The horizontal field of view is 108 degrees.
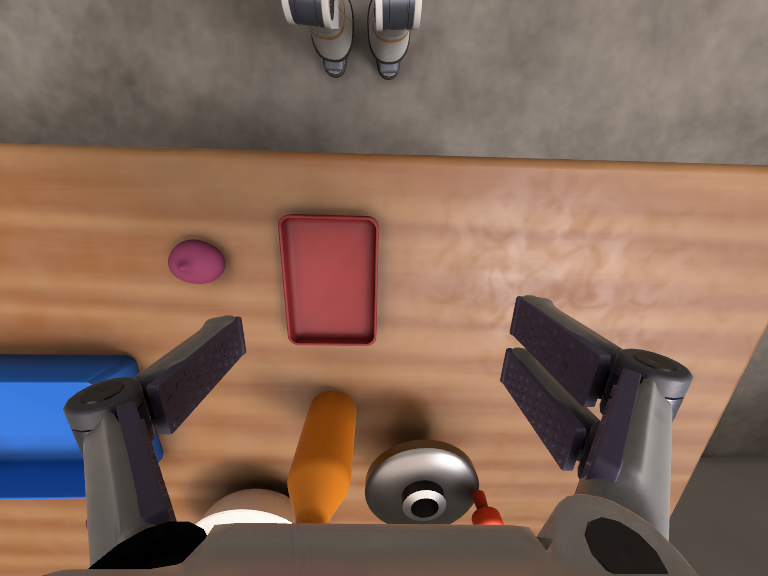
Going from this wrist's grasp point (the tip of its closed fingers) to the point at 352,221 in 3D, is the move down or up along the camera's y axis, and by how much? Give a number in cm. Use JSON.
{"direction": "up", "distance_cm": 8.5}

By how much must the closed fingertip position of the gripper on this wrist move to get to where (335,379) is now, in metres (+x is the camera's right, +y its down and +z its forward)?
(-0.053, 0.083, 0.193)

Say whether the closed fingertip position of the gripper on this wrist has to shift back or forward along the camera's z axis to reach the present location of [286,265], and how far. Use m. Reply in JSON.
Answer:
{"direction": "forward", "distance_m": 0.137}

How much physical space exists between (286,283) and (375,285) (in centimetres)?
8.5

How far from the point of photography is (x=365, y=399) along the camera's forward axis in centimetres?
33.2

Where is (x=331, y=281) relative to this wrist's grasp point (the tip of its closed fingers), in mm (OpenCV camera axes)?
(-50, -29, 153)

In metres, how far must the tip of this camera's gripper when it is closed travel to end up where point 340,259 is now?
0.16

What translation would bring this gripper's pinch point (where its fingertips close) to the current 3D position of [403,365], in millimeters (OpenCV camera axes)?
(25, 66, 190)

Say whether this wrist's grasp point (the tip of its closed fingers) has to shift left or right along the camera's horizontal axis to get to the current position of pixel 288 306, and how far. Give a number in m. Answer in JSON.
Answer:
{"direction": "left", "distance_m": 0.091}

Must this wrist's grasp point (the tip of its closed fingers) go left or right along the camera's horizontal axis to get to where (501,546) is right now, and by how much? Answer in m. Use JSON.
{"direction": "right", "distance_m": 0.018}

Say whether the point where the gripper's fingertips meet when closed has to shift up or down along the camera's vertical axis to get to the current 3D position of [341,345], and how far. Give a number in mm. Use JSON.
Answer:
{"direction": "down", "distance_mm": 37}

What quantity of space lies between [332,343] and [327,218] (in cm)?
12.5

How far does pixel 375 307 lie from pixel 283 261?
97mm

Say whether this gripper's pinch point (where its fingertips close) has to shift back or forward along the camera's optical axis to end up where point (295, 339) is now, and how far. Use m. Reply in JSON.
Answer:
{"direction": "forward", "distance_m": 0.161}

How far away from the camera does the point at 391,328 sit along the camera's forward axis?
0.994 ft

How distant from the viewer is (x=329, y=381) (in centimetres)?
32.2

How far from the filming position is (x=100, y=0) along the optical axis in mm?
821

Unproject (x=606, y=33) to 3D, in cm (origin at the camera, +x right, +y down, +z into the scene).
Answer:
(70.5, -80.7, 88.4)

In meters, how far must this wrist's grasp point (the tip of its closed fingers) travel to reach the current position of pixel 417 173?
0.18

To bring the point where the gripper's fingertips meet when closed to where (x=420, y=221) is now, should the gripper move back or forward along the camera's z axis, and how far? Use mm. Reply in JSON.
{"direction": "forward", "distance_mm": 139}
